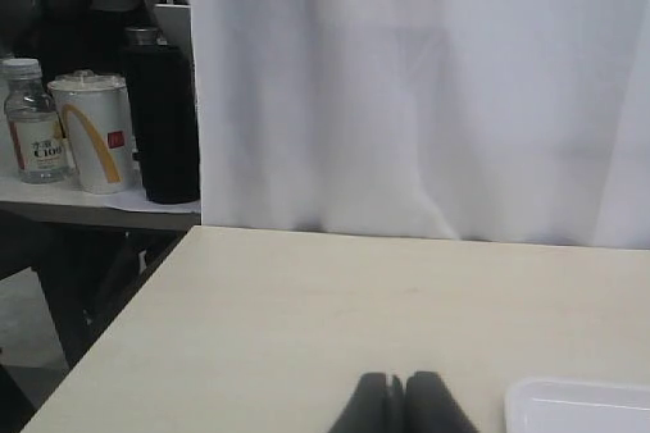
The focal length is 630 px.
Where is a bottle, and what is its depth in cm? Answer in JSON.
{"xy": [35, 128], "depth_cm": 81.6}
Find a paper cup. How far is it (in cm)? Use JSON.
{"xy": [92, 101], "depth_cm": 76.0}
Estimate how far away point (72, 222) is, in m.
0.79
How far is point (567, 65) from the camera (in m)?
0.60
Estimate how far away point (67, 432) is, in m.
0.41
